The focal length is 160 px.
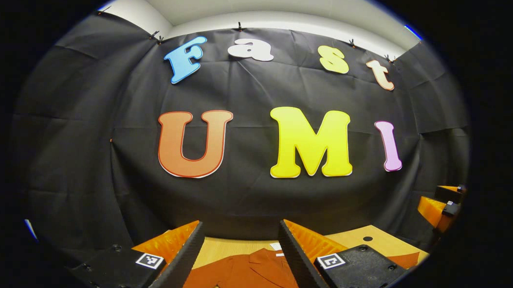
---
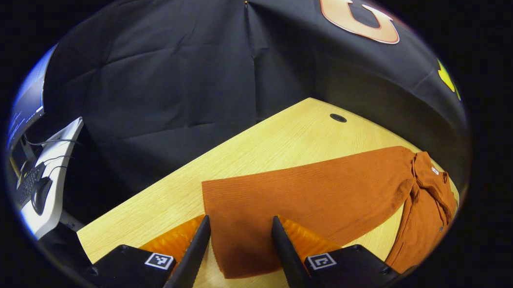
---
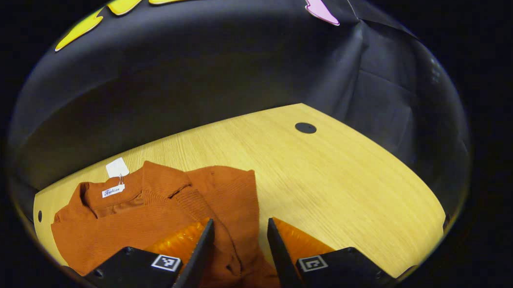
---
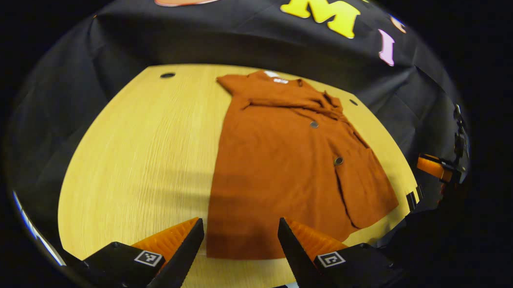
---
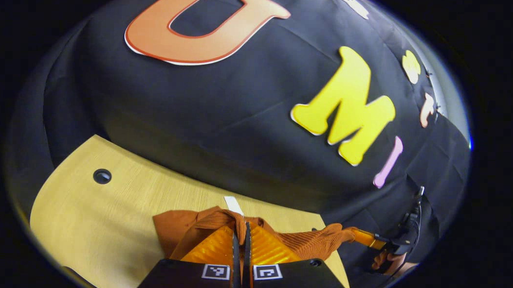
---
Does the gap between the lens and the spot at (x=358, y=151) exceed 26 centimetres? Yes
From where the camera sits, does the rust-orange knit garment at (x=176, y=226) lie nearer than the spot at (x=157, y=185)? Yes
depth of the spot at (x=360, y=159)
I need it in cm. Around 50.0 centimetres
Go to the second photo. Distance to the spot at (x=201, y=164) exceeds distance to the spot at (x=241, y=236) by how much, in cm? Around 7.8 centimetres
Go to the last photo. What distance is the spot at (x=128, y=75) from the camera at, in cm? Around 22.5 centimetres
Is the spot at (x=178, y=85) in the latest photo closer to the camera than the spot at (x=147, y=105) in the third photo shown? No
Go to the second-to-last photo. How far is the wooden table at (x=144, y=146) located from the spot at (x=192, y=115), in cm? Around 13.9 centimetres
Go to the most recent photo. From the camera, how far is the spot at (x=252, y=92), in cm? Around 33.0 centimetres
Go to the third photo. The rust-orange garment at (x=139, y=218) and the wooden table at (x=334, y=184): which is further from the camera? The wooden table
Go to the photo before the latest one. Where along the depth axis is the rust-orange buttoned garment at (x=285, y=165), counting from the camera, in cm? Around 28.2 centimetres
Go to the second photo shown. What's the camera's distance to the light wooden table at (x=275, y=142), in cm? Around 25.9 centimetres
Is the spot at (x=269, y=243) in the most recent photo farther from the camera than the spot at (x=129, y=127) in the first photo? No
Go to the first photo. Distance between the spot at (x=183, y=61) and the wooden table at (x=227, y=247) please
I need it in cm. Around 110.5 centimetres
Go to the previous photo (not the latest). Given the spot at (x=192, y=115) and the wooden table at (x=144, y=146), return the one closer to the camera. The wooden table at (x=144, y=146)
